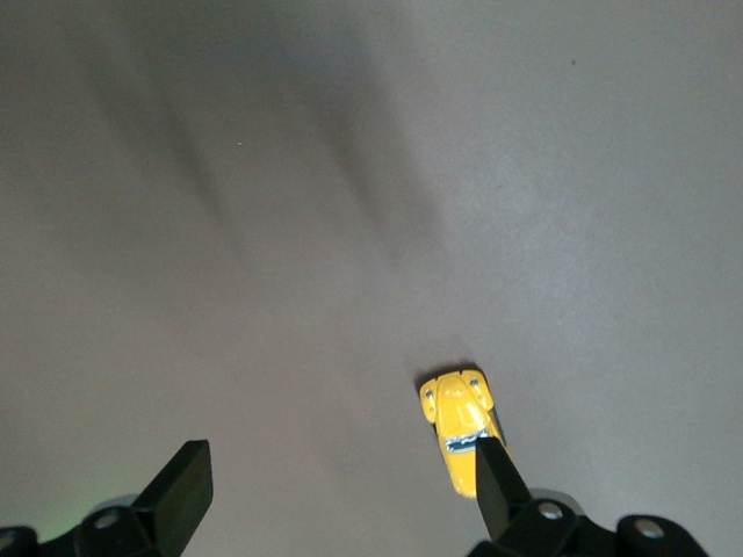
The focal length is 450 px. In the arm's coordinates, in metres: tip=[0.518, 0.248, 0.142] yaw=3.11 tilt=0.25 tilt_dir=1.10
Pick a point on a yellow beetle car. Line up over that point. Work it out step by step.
Yellow beetle car: at (461, 426)
Spot straight below the gripper: (378, 300)
Error right in the image ≈ 0.057 m
Error up in the image ≈ -0.078 m
Image right, in the arm's axes = (cos(yaw), sin(yaw)) = (cos(3.11), sin(3.11)) = (-1.000, 0.032)
Image up, in the arm's axes = (-sin(yaw), cos(yaw)) = (-0.032, -1.000)
Move = error right × image right + error up × image up = 0.057 × (-1.000, 0.032) + (-0.078) × (-0.032, -1.000) = (-0.055, 0.080) m
Target = tip + move = (0.518, 0.248) + (-0.055, 0.080) = (0.463, 0.328) m
Length of the move = √((-0.055)² + 0.080²) = 0.097 m
Already lined up (within 0.02 m)? 0.097 ≥ 0.02, so no
